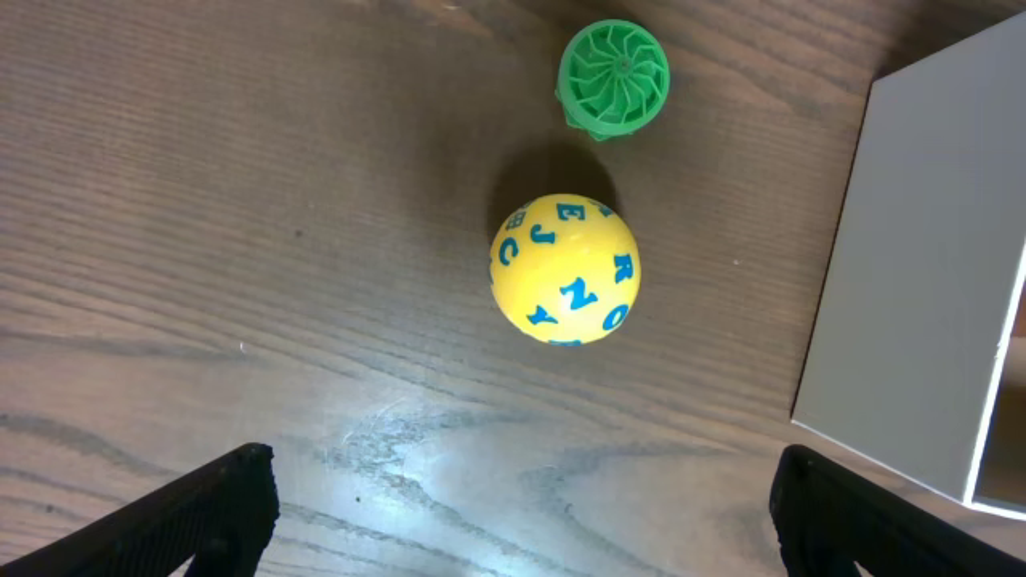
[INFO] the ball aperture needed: 6.2 cm
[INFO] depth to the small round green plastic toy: 23.6 cm
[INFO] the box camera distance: 20.3 cm
